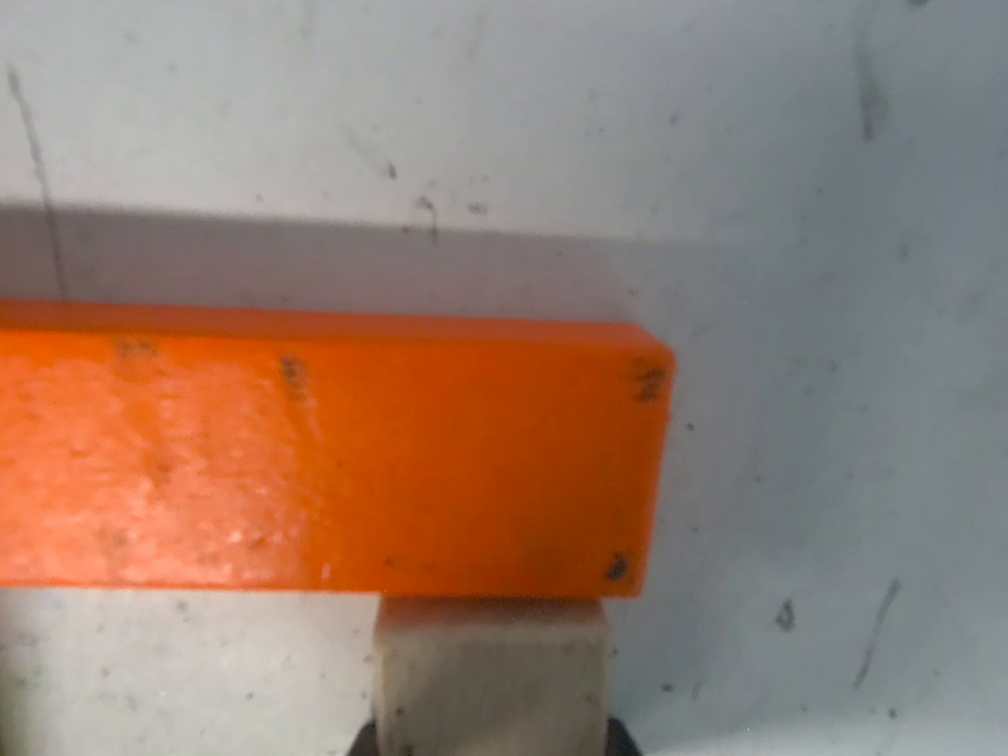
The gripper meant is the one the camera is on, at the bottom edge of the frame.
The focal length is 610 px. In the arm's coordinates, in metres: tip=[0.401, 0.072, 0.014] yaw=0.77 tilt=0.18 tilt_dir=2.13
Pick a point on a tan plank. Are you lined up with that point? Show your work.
Tan plank: at (493, 684)
Spot straight below the gripper: (478, 745)
Offset right in the picture: about 0.001 m
Offset up in the picture: about 0.025 m
Picture right, in the arm's axes = (cos(yaw), sin(yaw)) = (cos(0.77), sin(0.77)) = (0.718, 0.696)
Picture up, in the arm's axes = (-sin(yaw), cos(yaw)) = (-0.696, 0.718)
Move = offset right * picture right + offset up * picture up = 0.001 * (0.718, 0.696) + 0.025 * (-0.696, 0.718) = (-0.017, 0.019) m
Target = tip + move = (0.401, 0.072) + (-0.017, 0.019) = (0.384, 0.091) m
Distance to move = sqrt((-0.017)^2 + 0.019^2) = 0.025 m
Lined up (within 0.02 m)? 0.025 >= 0.02, so no
